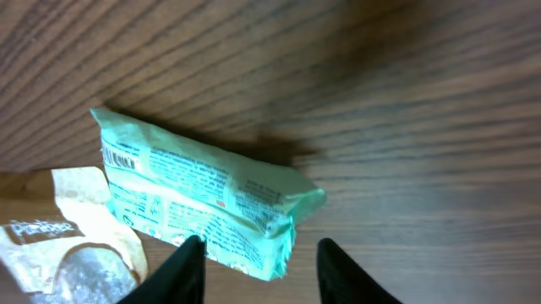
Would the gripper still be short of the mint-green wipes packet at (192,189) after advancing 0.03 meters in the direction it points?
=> Yes
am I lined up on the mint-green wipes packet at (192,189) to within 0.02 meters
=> No
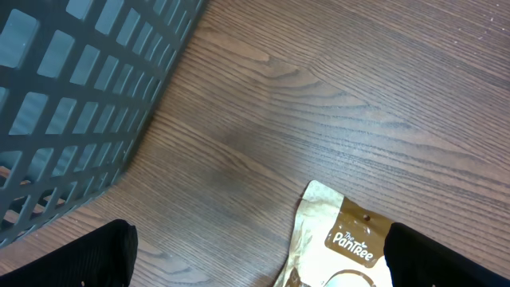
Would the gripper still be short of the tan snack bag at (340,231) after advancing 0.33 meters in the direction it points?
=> No
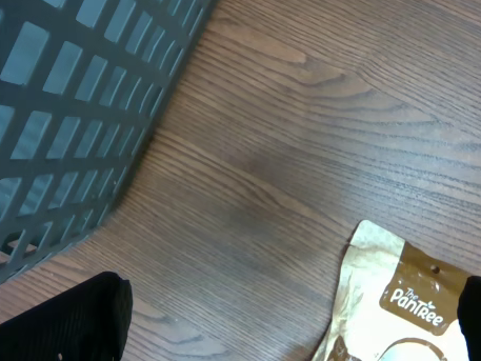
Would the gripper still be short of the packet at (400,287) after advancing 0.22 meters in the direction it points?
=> No
